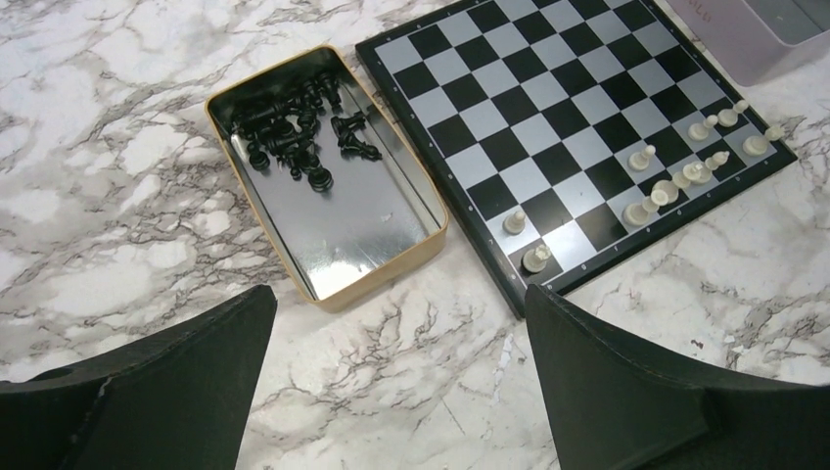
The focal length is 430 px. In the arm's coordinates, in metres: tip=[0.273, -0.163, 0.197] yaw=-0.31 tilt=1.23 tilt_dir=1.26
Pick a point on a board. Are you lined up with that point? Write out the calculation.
Board: pixel (534, 87)
Where the gripper would land, going straight down: (405, 350)
Offset right in the image ~ 0.114 m
Offset up in the image ~ 0.222 m
Image right, in the arm's axes = (cos(yaw), sin(yaw)) = (cos(-0.31), sin(-0.31)) = (0.952, -0.305)
Image up, in the arm's axes = (-sin(yaw), cos(yaw)) = (0.305, 0.952)
Move = offset right * image right + offset up * image up = 0.114 * (0.952, -0.305) + 0.222 * (0.305, 0.952) = (0.176, 0.177) m
Goal = tip + move = (0.273, -0.163) + (0.176, 0.177) = (0.449, 0.014) m
Distance to move = sqrt(0.176**2 + 0.177**2) = 0.250 m
Lined up (within 0.02 m)? 0.250 >= 0.02, so no
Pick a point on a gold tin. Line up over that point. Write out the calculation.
Gold tin: pixel (352, 234)
Where the gripper would land, going straight down: (405, 350)
Offset right in the image ~ -0.043 m
Offset up in the image ~ 0.091 m
Image right, in the arm's axes = (cos(yaw), sin(yaw)) = (cos(-0.31), sin(-0.31)) = (0.952, -0.305)
Image up, in the arm's axes = (-sin(yaw), cos(yaw)) = (0.305, 0.952)
Move = offset right * image right + offset up * image up = -0.043 * (0.952, -0.305) + 0.091 * (0.305, 0.952) = (-0.013, 0.100) m
Goal = tip + move = (0.273, -0.163) + (-0.013, 0.100) = (0.260, -0.063) m
Distance to move = sqrt((-0.013)**2 + 0.100**2) = 0.101 m
Lined up before moving (within 0.02 m)? 0.101 >= 0.02, so no
